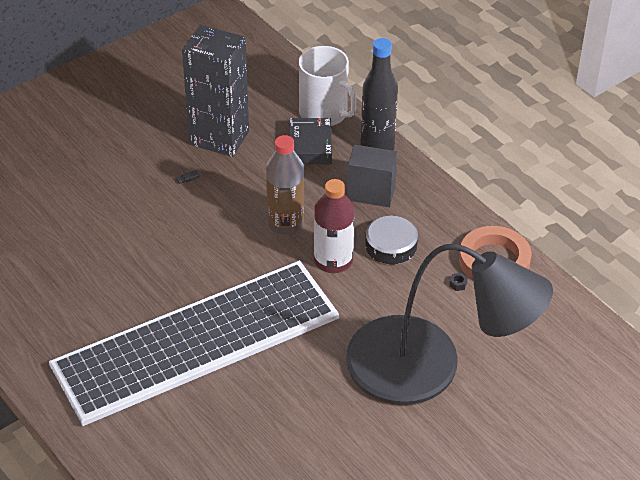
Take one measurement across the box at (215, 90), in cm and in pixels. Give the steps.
Real size: about 10.7 cm
Opposite edges: (185, 92), (247, 89)
Size in the image = sqrt((247 - 185)^2 + (92 - 89)^2) = 62 px
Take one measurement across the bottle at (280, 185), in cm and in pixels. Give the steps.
Real size: about 5.8 cm
Opposite edges: (267, 185), (303, 185)
Size in the image = 303 - 267 = 36 px
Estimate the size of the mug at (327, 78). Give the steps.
Real size: about 12.6 cm
Opposite edges: (327, 46), (327, 117)
Size in the image = 117 - 46 = 71 px
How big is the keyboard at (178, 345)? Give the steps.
Real size: about 43.1 cm
Opposite edges: (66, 393), (318, 287)
Size in the image = sqrt((318 - 66)^2 + (393 - 287)^2) = 273 px
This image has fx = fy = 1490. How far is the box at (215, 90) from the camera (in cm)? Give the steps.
Depth = focal length * real size / size in the image = 1490 * 10.7 / 62 = 257.1 cm
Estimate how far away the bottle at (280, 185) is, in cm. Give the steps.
Depth = focal length * real size / size in the image = 1490 * 5.8 / 36 = 240.1 cm
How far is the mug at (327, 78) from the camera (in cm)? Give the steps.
Depth = focal length * real size / size in the image = 1490 * 12.6 / 71 = 264.4 cm
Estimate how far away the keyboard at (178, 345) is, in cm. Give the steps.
Depth = focal length * real size / size in the image = 1490 * 43.1 / 273 = 235.2 cm
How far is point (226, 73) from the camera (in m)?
2.450
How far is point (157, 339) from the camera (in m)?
2.284
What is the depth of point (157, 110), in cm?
267.0
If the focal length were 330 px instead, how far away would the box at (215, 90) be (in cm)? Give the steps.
Depth = focal length * real size / size in the image = 330 * 10.7 / 62 = 57.0 cm
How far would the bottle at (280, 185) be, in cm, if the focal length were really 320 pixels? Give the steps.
Depth = focal length * real size / size in the image = 320 * 5.8 / 36 = 51.6 cm
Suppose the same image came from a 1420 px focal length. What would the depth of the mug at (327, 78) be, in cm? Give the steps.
Depth = focal length * real size / size in the image = 1420 * 12.6 / 71 = 252.0 cm
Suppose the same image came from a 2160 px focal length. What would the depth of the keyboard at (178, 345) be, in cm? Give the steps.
Depth = focal length * real size / size in the image = 2160 * 43.1 / 273 = 341.0 cm
